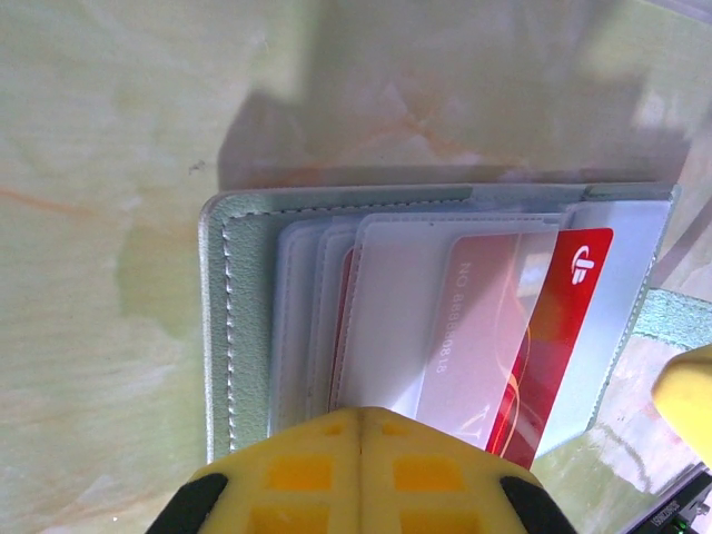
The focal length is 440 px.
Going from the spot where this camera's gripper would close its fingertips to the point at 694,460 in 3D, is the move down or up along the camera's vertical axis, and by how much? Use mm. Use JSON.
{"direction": "down", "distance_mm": 140}

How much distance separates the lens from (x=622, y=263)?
141 mm

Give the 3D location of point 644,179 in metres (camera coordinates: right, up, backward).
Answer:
(0.095, 0.029, -0.143)

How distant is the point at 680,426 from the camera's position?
0.115 m

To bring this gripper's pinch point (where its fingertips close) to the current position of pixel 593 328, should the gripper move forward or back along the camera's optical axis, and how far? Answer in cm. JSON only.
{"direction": "forward", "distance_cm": 4.9}

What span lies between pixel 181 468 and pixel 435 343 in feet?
0.191

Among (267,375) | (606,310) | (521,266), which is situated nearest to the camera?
(267,375)

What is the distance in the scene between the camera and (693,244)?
187 millimetres

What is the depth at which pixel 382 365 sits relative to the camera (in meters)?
0.092

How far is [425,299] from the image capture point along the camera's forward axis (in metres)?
0.092

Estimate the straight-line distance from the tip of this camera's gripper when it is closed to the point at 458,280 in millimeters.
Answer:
34

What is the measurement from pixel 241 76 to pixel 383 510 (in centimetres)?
6.4

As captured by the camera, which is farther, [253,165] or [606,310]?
[606,310]

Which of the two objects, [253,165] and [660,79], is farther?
[660,79]

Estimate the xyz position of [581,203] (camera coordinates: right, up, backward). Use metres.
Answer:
(0.061, 0.017, -0.117)

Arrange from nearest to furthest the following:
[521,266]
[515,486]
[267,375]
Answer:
[515,486]
[267,375]
[521,266]

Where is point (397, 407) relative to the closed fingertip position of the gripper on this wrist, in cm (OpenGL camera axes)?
(0.8, -0.2, -0.5)

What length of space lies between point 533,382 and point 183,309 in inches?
3.99

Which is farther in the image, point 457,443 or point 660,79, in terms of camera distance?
point 660,79

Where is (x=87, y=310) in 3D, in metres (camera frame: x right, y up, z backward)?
(-0.040, -0.007, -0.065)

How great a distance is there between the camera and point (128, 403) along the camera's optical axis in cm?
7.4

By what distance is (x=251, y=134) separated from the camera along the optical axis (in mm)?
69

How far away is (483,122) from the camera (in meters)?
0.095

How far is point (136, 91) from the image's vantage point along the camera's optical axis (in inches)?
2.30

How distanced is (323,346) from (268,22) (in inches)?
2.17

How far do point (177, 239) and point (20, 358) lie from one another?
2.8cm

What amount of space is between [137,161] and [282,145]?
0.073ft
